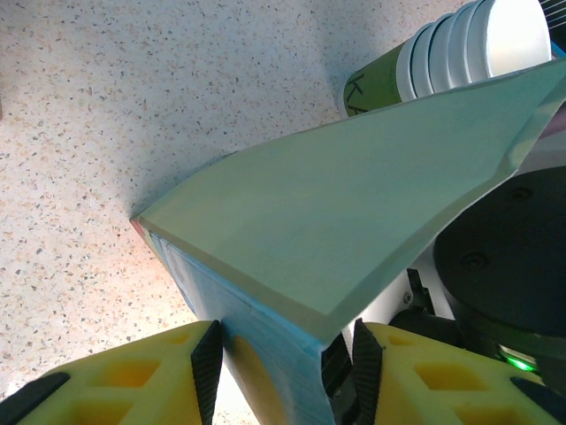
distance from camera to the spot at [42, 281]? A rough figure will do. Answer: Around 25 cm.
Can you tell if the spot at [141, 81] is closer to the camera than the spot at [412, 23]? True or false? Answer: true
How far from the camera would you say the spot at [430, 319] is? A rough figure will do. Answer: The camera is 16 cm from the spot at [430, 319].
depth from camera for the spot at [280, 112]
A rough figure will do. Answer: Maybe 35 cm.
